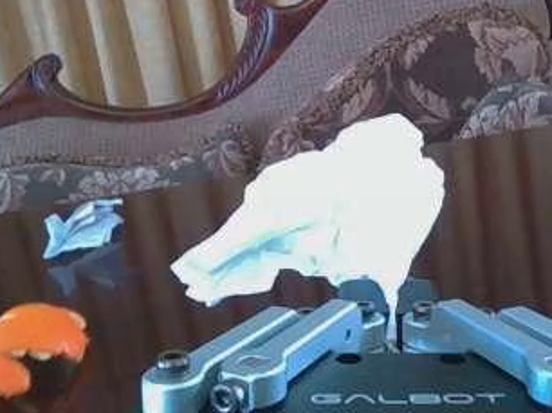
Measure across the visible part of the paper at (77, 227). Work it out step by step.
Actual span ≈ 6.1 cm
Edge pixels: (49, 235), (121, 217)
Span in pixels = √((121 - 49)² + (235 - 217)²) = 74 px
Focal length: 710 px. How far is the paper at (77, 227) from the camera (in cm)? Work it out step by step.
Depth = focal length · actual span / span in pixels = 710 · 6.1 / 74 = 58.5 cm
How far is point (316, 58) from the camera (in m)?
1.85
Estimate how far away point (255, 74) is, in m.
1.90
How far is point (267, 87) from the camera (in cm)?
188.1
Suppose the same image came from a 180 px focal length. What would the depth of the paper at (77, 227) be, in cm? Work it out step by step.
Depth = focal length · actual span / span in pixels = 180 · 6.1 / 74 = 14.8 cm
